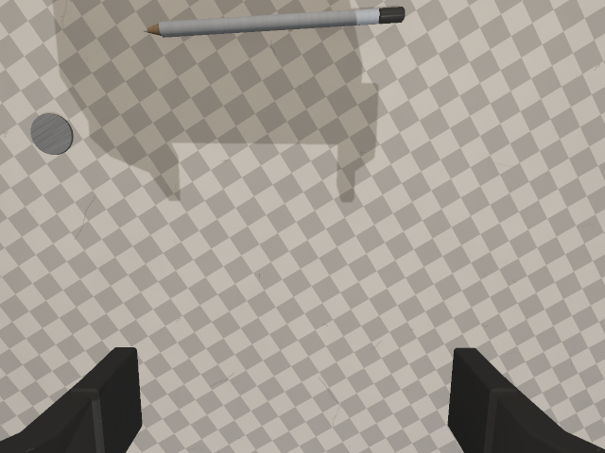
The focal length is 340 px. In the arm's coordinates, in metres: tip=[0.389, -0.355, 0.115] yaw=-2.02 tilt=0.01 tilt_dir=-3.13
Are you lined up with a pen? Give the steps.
Pen: pixel (278, 22)
Where the gripper would land: (296, 267)
Error right in the image ~ -0.009 m
Error up in the image ~ 0.133 m
Image right, in the arm's axes = (cos(yaw), sin(yaw)) = (cos(-2.02), sin(-2.02)) = (-0.434, -0.901)
Image up, in the arm's axes = (-sin(yaw), cos(yaw)) = (0.901, -0.434)
Move = error right * image right + error up * image up = -0.009 * (-0.434, -0.901) + 0.133 * (0.901, -0.434) = (0.124, -0.050) m
Target = tip + move = (0.389, -0.355) + (0.124, -0.050) = (0.513, -0.405) m
Length of the move = sqrt(0.124**2 + (-0.050)**2) = 0.134 m
Lined up (within 0.02 m)? 0.134 >= 0.02, so no
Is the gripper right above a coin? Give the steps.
Coin: pixel (52, 134)
Where the gripper would land: (296, 267)
Error right in the image ~ -0.134 m
Error up in the image ~ 0.076 m
Image right, in the arm's axes = (cos(yaw), sin(yaw)) = (cos(-2.02), sin(-2.02)) = (-0.434, -0.901)
Image up, in the arm's axes = (-sin(yaw), cos(yaw)) = (0.901, -0.434)
Move = error right * image right + error up * image up = -0.134 * (-0.434, -0.901) + 0.076 * (0.901, -0.434) = (0.127, 0.088) m
Target = tip + move = (0.389, -0.355) + (0.127, 0.088) = (0.516, -0.267) m
Length of the move = sqrt(0.127**2 + 0.088**2) = 0.155 m
Lined up (within 0.02 m)? 0.155 >= 0.02, so no
